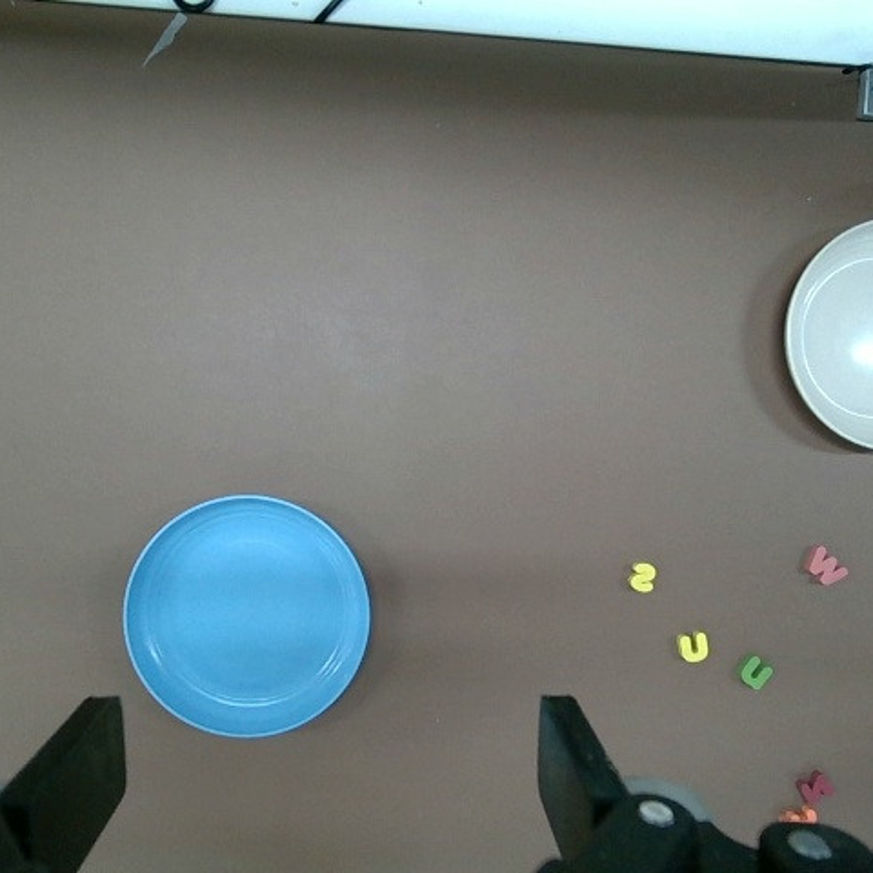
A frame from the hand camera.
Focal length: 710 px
the blue plate at (246, 613) lateral side vs the fingertips ... left
the blue plate at (246, 613) forward distance from tips along the gripper's axis ... 41.5 cm
